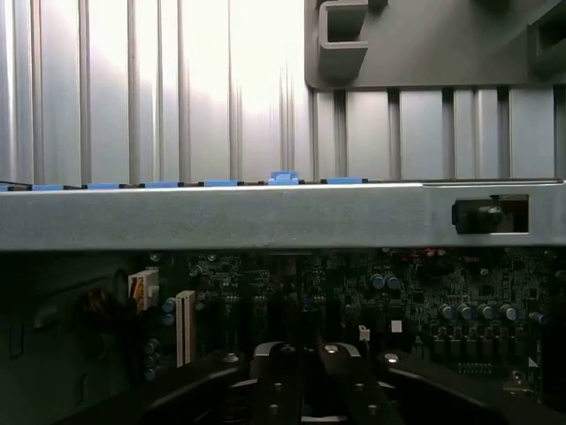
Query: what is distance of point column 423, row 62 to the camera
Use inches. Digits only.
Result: 9.9
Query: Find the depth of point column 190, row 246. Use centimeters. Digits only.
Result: 9.4
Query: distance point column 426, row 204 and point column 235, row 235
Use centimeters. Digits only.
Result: 5.1
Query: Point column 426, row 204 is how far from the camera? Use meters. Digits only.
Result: 0.090
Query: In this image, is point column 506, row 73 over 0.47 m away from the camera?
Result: no
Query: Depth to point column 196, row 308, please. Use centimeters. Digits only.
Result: 23.5
